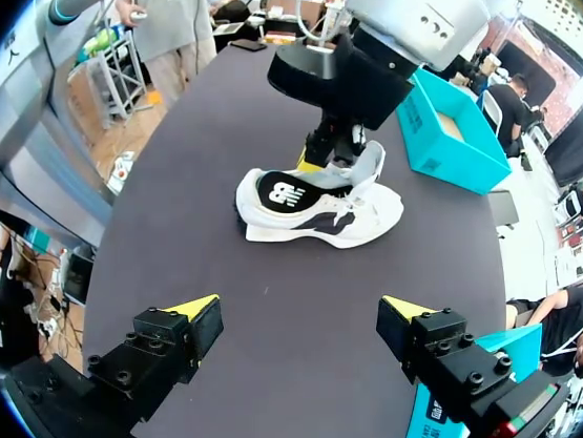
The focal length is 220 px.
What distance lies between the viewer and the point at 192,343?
0.076m

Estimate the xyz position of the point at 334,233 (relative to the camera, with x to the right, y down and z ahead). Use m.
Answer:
(0.068, 0.023, 0.343)

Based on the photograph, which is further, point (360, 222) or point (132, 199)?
point (132, 199)

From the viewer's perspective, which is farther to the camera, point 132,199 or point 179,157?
point 179,157

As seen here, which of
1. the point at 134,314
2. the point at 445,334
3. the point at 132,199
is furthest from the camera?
the point at 132,199

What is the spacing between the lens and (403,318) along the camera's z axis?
0.255 ft

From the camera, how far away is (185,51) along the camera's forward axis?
2.430 feet

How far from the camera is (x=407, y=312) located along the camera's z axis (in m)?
0.081

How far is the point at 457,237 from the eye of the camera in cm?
41.3

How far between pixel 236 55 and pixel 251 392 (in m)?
0.961

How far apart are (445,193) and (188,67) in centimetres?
120.5

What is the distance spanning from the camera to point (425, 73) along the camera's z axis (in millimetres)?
507

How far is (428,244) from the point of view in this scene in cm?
39.7

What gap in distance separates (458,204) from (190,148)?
0.664 m

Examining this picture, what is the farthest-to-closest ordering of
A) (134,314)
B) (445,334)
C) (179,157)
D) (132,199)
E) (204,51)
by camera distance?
(204,51) → (179,157) → (132,199) → (134,314) → (445,334)

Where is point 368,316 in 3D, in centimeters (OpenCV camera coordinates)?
(12.7, 16.3, 32.8)

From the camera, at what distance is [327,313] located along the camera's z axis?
1.067ft

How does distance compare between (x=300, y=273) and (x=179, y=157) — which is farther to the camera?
(x=179, y=157)

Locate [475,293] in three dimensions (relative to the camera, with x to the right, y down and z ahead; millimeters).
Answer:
(423, 174, 358)

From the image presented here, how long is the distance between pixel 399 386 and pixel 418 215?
350 mm

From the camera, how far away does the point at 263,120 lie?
0.485 m

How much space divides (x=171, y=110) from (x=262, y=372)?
2.042 ft

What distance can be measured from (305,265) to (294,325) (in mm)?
99
